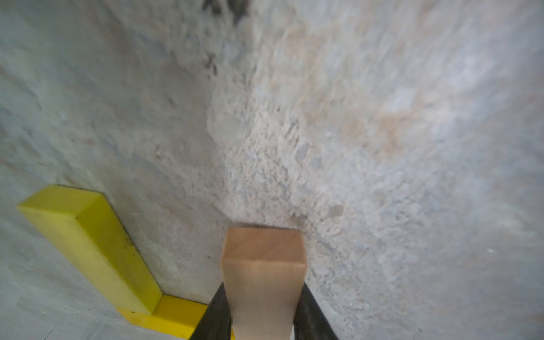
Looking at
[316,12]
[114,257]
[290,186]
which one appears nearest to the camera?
[316,12]

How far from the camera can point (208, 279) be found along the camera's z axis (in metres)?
0.10

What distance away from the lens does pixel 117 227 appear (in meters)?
0.09

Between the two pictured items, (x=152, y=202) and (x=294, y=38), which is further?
(x=152, y=202)

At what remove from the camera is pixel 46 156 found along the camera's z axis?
72 millimetres

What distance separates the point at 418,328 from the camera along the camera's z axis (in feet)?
0.30

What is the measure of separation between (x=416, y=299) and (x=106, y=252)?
0.14 m

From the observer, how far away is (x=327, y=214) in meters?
0.07

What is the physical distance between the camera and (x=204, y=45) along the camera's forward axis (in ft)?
0.15

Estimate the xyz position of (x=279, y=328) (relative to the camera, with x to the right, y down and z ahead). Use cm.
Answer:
(0.7, 6.4, 8.5)

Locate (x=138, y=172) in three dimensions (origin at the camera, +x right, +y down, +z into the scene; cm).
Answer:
(-4.6, -0.2, 6.9)

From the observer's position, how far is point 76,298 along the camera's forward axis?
17.8 cm

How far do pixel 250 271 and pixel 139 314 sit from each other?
0.11 metres

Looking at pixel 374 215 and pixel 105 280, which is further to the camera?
pixel 105 280

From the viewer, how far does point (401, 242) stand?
0.07 meters

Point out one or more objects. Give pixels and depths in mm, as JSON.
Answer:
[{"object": "tan block", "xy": [263, 264], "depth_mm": 65}]

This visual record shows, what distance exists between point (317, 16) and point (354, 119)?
2.2 cm

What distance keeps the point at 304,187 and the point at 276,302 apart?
1.81 inches
